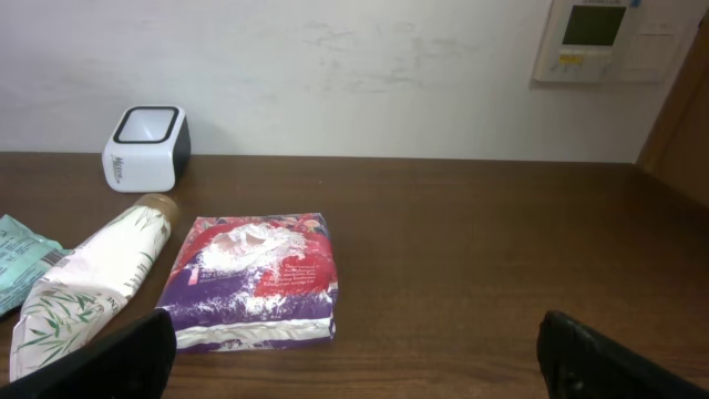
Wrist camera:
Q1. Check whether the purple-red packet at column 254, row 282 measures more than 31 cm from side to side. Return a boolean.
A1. false

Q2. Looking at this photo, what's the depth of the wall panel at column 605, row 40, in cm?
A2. 55.0 cm

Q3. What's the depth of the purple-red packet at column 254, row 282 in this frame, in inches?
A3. 10.5 in

